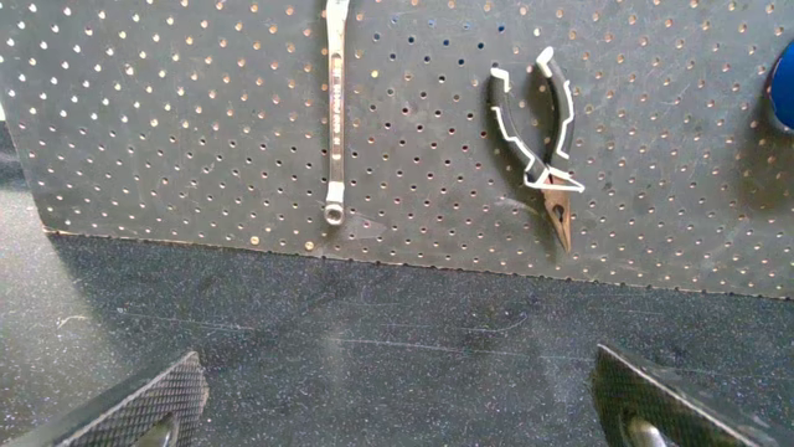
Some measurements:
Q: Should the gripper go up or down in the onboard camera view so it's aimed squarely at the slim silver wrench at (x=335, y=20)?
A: up
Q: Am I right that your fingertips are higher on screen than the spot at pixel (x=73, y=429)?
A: yes
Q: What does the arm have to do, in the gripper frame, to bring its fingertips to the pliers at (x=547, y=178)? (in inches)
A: 4.4 inches right, 1.4 inches down, 9.4 inches forward
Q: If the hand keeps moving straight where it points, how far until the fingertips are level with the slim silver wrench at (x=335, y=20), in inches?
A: 9.7 inches
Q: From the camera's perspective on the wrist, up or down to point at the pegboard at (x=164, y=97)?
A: up
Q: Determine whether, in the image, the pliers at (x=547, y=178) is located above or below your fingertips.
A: above
